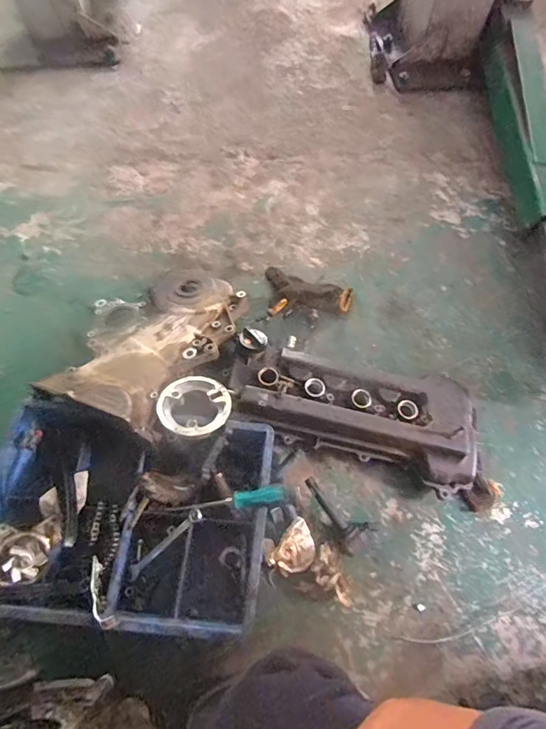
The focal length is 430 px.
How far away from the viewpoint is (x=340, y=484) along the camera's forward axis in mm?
804

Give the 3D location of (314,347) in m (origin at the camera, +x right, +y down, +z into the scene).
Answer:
(0.089, -0.036, 0.937)

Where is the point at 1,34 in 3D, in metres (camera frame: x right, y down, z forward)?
(-0.805, -0.979, 1.287)

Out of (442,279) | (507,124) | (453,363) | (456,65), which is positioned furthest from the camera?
(456,65)

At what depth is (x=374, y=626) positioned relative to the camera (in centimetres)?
70.2

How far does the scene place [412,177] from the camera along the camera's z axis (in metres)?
1.16

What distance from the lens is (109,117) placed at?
3.830ft

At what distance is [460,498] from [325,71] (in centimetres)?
125.9

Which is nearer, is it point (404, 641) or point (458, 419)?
point (404, 641)

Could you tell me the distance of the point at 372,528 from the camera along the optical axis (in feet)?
2.53

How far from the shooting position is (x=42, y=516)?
2.282 ft

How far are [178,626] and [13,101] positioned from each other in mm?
1370

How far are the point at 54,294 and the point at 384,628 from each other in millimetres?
904

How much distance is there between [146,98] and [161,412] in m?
0.99

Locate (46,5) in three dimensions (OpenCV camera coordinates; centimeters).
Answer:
(-63.4, -100.4, 121.5)

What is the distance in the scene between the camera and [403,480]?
79.7 cm

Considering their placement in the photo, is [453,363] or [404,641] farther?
[453,363]

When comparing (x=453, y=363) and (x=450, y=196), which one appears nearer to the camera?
(x=453, y=363)

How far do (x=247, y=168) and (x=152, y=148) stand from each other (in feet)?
0.86

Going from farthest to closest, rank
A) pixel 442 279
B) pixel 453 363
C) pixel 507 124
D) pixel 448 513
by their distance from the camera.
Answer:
pixel 507 124 > pixel 442 279 > pixel 453 363 > pixel 448 513

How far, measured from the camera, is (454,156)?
120.1cm

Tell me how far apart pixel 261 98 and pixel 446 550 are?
1240 mm

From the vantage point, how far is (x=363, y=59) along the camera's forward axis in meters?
1.38
